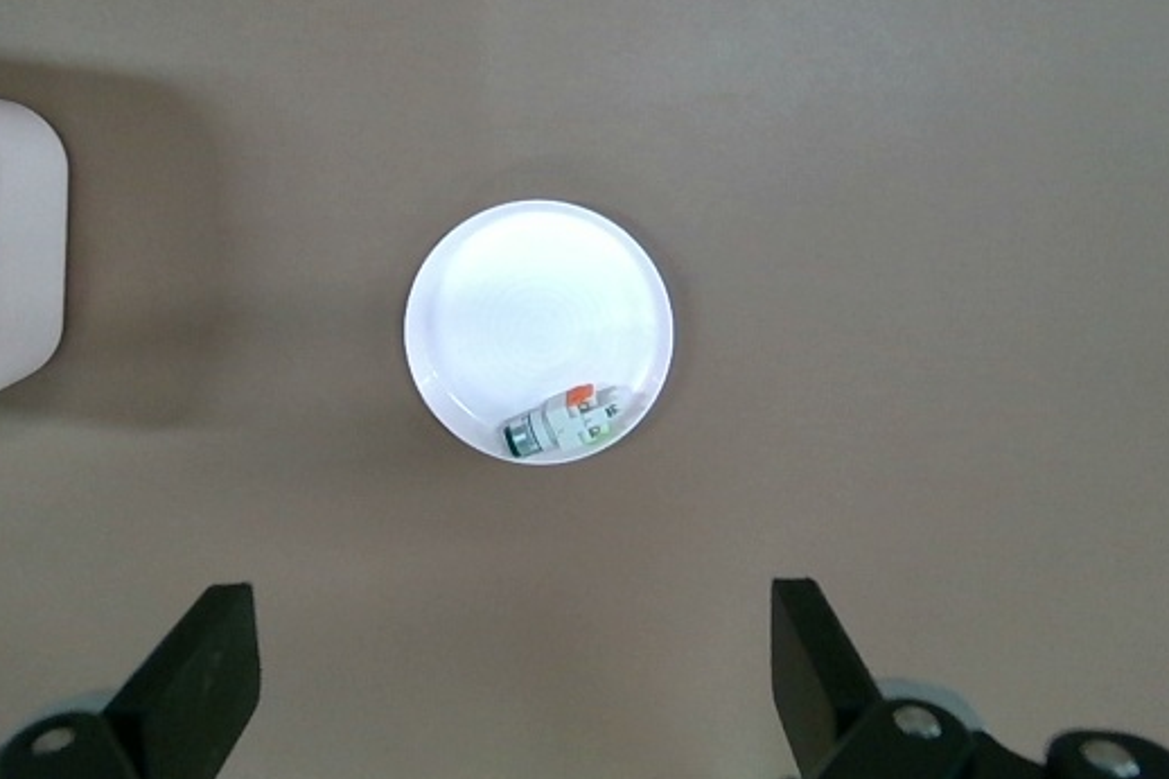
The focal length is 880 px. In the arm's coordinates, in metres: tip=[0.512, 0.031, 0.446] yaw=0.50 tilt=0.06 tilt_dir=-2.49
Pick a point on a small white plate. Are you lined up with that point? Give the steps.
Small white plate: pixel (538, 301)
Going straight down, the gripper lands at: (589, 283)
Offset right in the picture ~ -0.036 m
Offset up in the picture ~ -0.012 m
Picture right, in the arm's axes = (cos(yaw), sin(yaw)) = (cos(0.50), sin(0.50)) = (0.878, 0.479)
Picture up, in the arm's axes = (-sin(yaw), cos(yaw)) = (-0.479, 0.878)
Move = offset right * picture right + offset up * picture up = -0.036 * (0.878, 0.479) + (-0.012) * (-0.479, 0.878) = (-0.026, -0.028) m
New position = tip + move = (0.512, 0.031) + (-0.026, -0.028) = (0.486, 0.003) m
Length of the move = sqrt((-0.026)**2 + (-0.028)**2) = 0.038 m
Lined up (within 0.02 m)? 0.038 >= 0.02, so no
